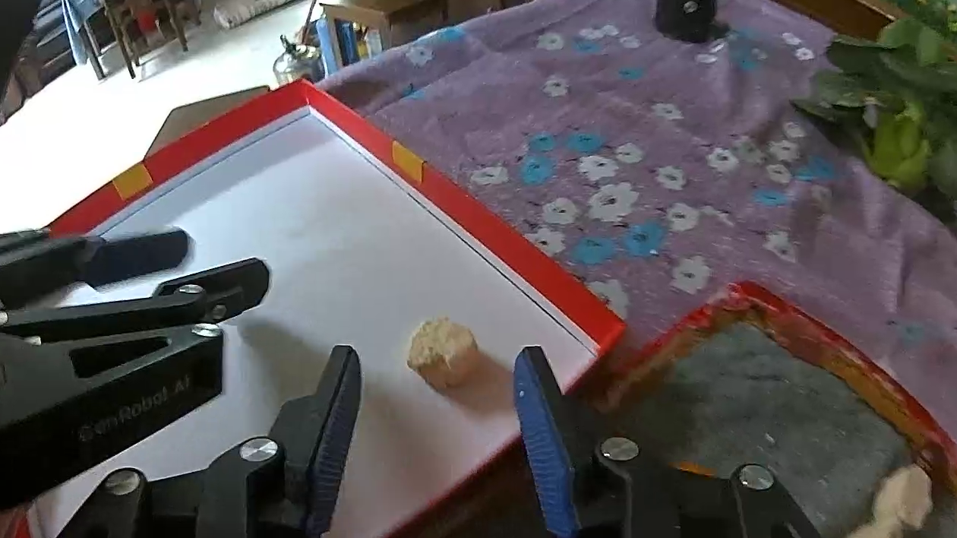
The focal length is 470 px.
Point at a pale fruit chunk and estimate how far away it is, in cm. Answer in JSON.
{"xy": [442, 354], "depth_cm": 16.5}
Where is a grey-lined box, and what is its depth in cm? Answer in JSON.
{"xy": [797, 387], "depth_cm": 14.0}
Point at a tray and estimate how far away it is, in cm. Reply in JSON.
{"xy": [578, 302], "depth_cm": 16.8}
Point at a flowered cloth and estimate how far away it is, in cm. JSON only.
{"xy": [653, 158], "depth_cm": 25.0}
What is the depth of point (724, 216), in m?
0.213
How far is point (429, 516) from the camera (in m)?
0.123
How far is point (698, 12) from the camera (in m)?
0.331
